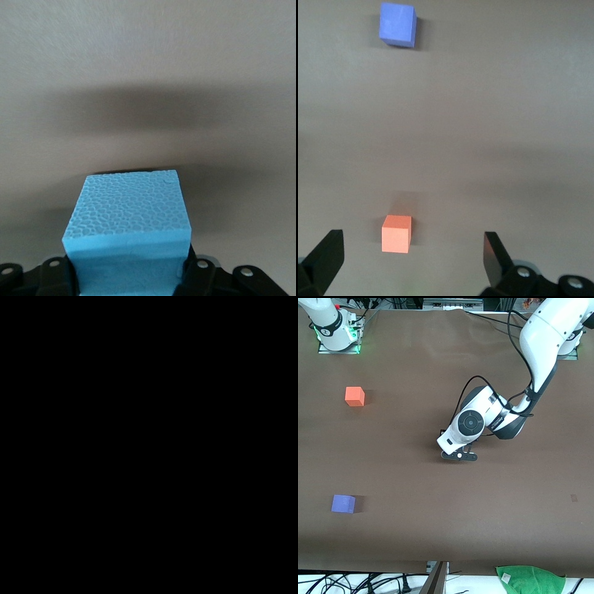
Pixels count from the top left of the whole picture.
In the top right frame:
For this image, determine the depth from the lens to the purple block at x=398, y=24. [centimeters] 43 cm.
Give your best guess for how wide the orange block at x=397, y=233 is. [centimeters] 7 cm.
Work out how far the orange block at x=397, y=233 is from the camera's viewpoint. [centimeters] 53 cm.
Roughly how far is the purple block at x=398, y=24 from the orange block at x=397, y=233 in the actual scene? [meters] 0.43 m.
